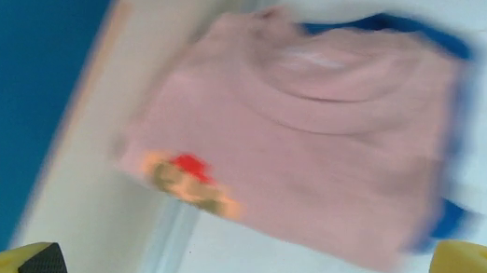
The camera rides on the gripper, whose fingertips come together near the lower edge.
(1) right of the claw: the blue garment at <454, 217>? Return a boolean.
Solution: true
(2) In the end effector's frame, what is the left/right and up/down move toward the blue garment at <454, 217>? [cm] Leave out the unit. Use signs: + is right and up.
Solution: 15.1, -10.1
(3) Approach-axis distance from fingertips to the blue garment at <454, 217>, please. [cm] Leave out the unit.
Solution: 13.8
